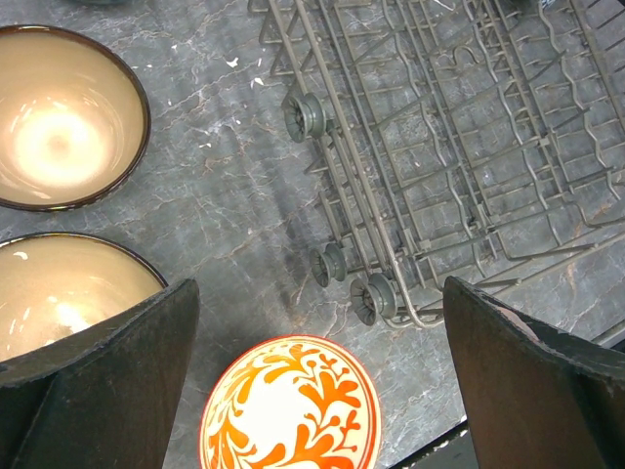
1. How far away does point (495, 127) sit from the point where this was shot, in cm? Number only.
42.6
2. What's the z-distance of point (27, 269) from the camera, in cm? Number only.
23.4
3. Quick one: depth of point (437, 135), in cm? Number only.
40.2
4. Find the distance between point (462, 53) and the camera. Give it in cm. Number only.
43.1
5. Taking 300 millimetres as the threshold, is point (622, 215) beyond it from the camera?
Yes.
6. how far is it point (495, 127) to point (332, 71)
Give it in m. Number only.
0.181
